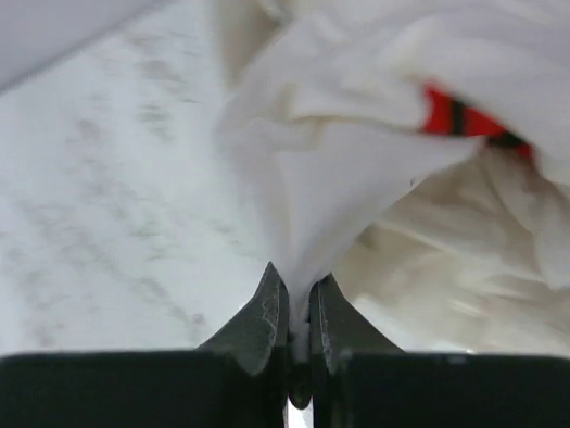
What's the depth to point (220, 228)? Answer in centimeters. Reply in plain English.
The estimated depth of point (220, 228) from the camera is 42.2 centimeters.
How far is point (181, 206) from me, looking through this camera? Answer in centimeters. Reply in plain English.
Point (181, 206) is at a depth of 43.0 centimeters.
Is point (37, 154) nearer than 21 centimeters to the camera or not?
no
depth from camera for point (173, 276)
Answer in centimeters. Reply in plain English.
Looking through the camera, point (173, 276) is about 43.4 centimeters away.
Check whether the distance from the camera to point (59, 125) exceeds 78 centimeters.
no
